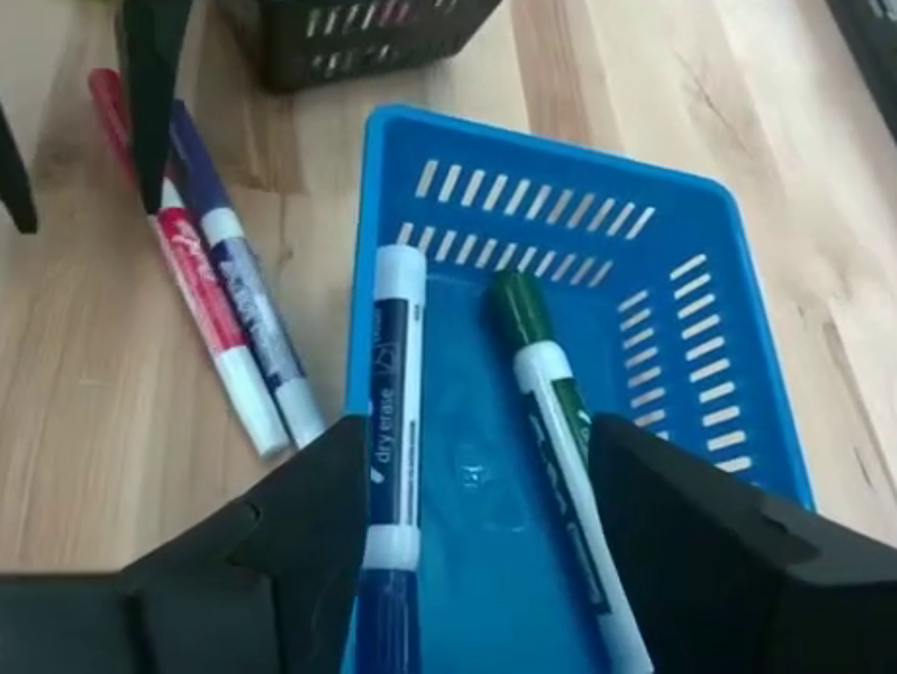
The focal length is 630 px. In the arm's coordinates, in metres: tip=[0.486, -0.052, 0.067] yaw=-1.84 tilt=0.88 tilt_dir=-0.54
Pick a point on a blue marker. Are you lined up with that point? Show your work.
Blue marker: pixel (389, 643)
Going straight down, the gripper lands at: (397, 500)
Error right in the picture ≈ 0.000 m
Error up in the picture ≈ -0.032 m
Picture right, in the arm's axes = (cos(yaw), sin(yaw)) = (cos(-1.84), sin(-1.84)) = (-0.266, -0.964)
Picture up, in the arm's axes = (-sin(yaw), cos(yaw)) = (0.964, -0.266)
Move = error right × picture right + error up × picture up = 0.000 × (-0.266, -0.964) + (-0.032) × (0.964, -0.266) = (-0.031, 0.009) m
New position = tip + move = (0.486, -0.052) + (-0.031, 0.009) = (0.455, -0.043) m
Length of the move = √((-0.031)² + 0.009²) = 0.032 m
Lined up (within 0.02 m)? 0.032 ≥ 0.02, so no
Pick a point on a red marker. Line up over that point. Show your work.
Red marker: pixel (208, 303)
Going straight down, the gripper lands at: (397, 500)
Error right in the picture ≈ -0.053 m
Error up in the picture ≈ 0.055 m
Picture right, in the arm's axes = (cos(yaw), sin(yaw)) = (cos(-1.84), sin(-1.84)) = (-0.266, -0.964)
Picture up, in the arm's axes = (-sin(yaw), cos(yaw)) = (0.964, -0.266)
Move = error right × picture right + error up × picture up = -0.053 × (-0.266, -0.964) + 0.055 × (0.964, -0.266) = (0.067, 0.036) m
New position = tip + move = (0.486, -0.052) + (0.067, 0.036) = (0.553, -0.016) m
Length of the move = √(0.067² + 0.036²) = 0.076 m
Lined up before moving (within 0.02 m)? 0.076 ≥ 0.02, so no
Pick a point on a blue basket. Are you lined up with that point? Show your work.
Blue basket: pixel (505, 199)
Going straight down, the gripper lands at: (397, 500)
Error right in the picture ≈ 0.027 m
Error up in the picture ≈ 0.087 m
Picture right, in the arm's axes = (cos(yaw), sin(yaw)) = (cos(-1.84), sin(-1.84)) = (-0.266, -0.964)
Picture up, in the arm's axes = (-sin(yaw), cos(yaw)) = (0.964, -0.266)
Move = error right × picture right + error up × picture up = 0.027 × (-0.266, -0.964) + 0.087 × (0.964, -0.266) = (0.077, -0.049) m
New position = tip + move = (0.486, -0.052) + (0.077, -0.049) = (0.563, -0.101) m
Length of the move = √(0.077² + (-0.049)²) = 0.091 m
Lined up (within 0.02 m)? 0.091 ≥ 0.02, so no
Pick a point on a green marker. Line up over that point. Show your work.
Green marker: pixel (558, 412)
Going straight down, the gripper lands at: (397, 500)
Error right in the picture ≈ 0.050 m
Error up in the picture ≈ 0.029 m
Picture right, in the arm's axes = (cos(yaw), sin(yaw)) = (cos(-1.84), sin(-1.84)) = (-0.266, -0.964)
Picture up, in the arm's axes = (-sin(yaw), cos(yaw)) = (0.964, -0.266)
Move = error right × picture right + error up × picture up = 0.050 × (-0.266, -0.964) + 0.029 × (0.964, -0.266) = (0.015, -0.056) m
New position = tip + move = (0.486, -0.052) + (0.015, -0.056) = (0.501, -0.108) m
Length of the move = √(0.015² + (-0.056)²) = 0.058 m
Lined up before moving (within 0.02 m)? 0.058 ≥ 0.02, so no
